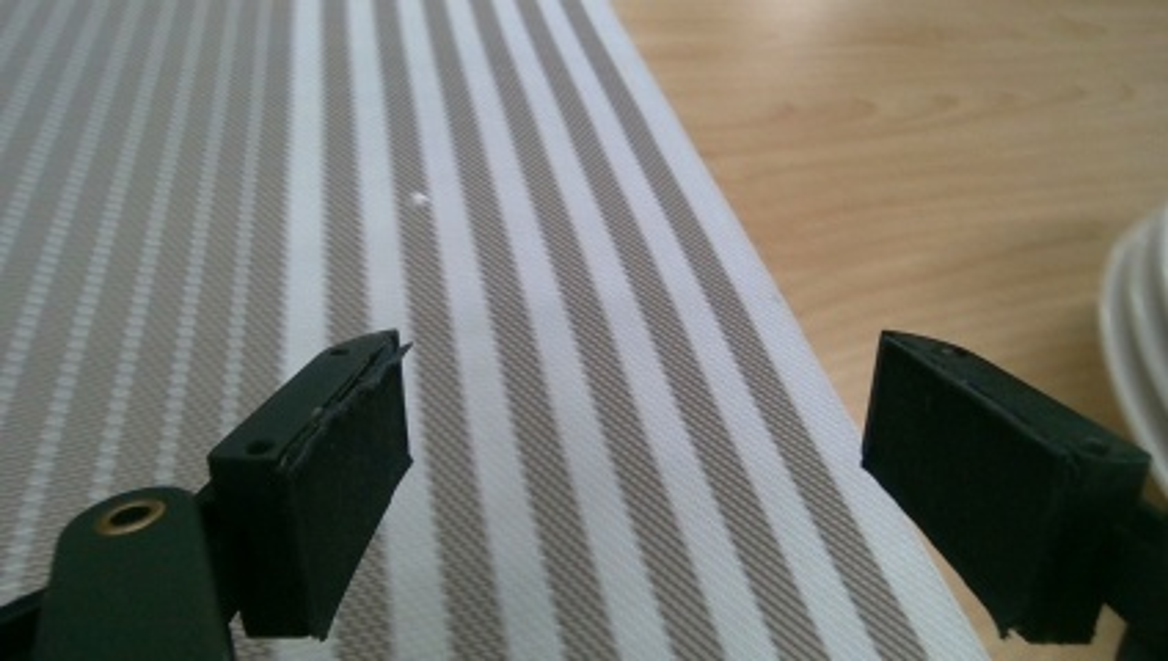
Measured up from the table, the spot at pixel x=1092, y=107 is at 0.0 centimetres.
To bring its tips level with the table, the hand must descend 4.6 centimetres.
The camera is 14.0 centimetres above the table.
